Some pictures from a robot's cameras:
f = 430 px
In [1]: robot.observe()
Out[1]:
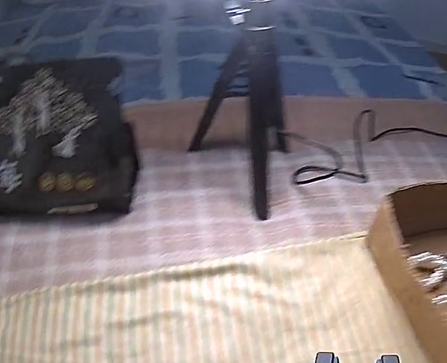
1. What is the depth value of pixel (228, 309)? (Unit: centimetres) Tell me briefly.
Somewhere near 32.4 cm.
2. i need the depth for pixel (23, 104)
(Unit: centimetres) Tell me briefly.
Around 34.7 cm.
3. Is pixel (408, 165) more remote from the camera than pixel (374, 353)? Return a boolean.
True
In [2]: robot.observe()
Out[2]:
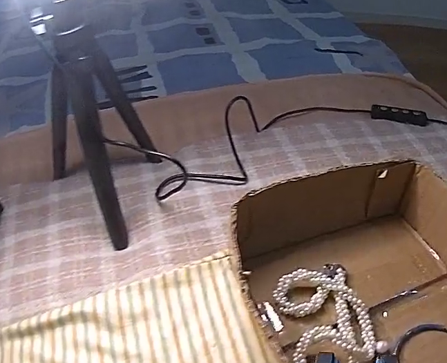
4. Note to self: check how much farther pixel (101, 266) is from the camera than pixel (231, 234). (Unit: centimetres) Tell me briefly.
6.8 cm behind.
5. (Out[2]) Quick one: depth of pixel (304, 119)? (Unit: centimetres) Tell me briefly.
About 48.1 cm.
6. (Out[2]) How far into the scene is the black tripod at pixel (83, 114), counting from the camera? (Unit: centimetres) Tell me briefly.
32.0 cm from the camera.
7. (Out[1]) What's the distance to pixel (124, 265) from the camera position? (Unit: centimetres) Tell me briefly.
Somewhere near 35.8 cm.
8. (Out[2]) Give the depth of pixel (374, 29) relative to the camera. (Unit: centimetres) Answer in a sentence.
It's roughly 169.3 cm from the lens.
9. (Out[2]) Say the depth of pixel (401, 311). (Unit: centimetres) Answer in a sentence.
It's about 27.9 cm away.
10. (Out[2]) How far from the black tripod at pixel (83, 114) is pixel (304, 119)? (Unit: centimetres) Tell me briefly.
Estimated: 25.9 cm.
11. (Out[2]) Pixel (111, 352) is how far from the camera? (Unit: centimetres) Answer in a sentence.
It's roughly 27.2 cm from the lens.
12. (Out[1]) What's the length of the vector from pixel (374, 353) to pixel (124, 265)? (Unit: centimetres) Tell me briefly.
Close to 22.1 cm.
